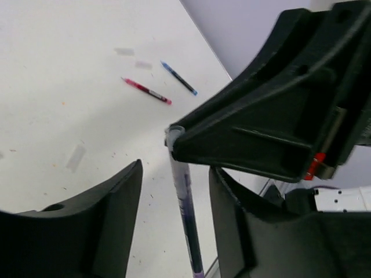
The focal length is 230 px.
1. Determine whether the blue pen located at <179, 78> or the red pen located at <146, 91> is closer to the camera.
the red pen
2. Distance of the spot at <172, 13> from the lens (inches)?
26.4 in
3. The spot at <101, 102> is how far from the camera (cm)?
42.5 cm
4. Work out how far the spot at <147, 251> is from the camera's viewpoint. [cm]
37.6 cm
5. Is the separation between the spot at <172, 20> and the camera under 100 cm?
yep
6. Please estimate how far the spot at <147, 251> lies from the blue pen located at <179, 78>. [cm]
40.0 cm
